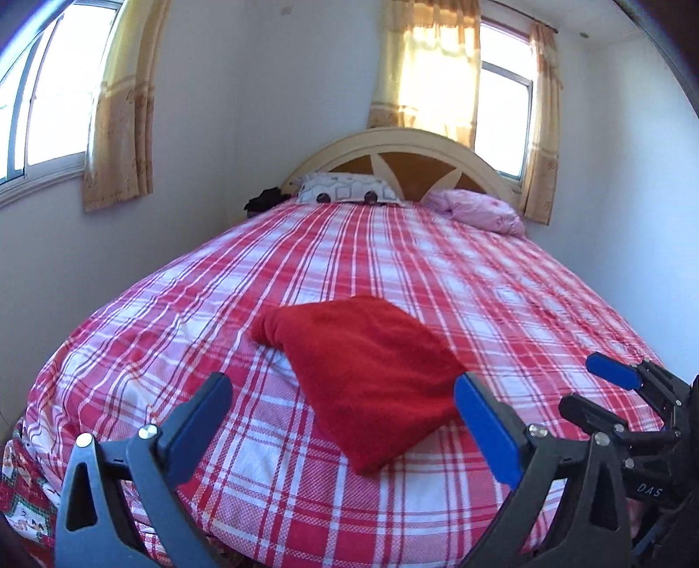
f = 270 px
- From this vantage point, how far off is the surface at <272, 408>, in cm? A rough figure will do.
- Somewhere near 24 centimetres.
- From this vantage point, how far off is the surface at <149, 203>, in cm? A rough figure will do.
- Somewhere near 109 centimetres.
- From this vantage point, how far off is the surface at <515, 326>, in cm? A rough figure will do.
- Somewhere near 44 centimetres.
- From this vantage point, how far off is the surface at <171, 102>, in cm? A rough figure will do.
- Somewhere near 97 centimetres.
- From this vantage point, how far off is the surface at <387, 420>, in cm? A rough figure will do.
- Somewhere near 20 centimetres.
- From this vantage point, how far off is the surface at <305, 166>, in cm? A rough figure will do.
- Somewhere near 176 centimetres.
